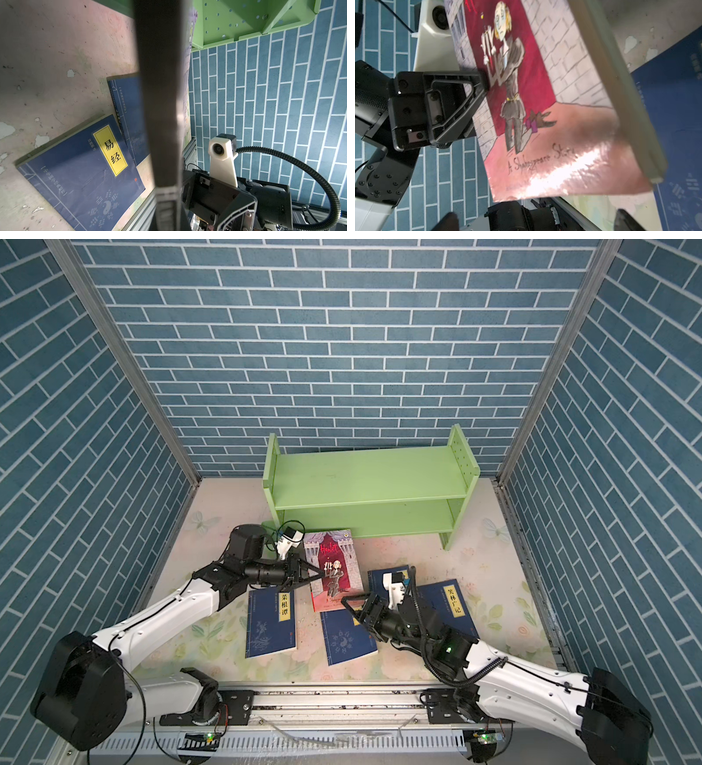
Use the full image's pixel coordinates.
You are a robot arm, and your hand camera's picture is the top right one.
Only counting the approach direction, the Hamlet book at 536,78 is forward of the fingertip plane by 0.035 meters.
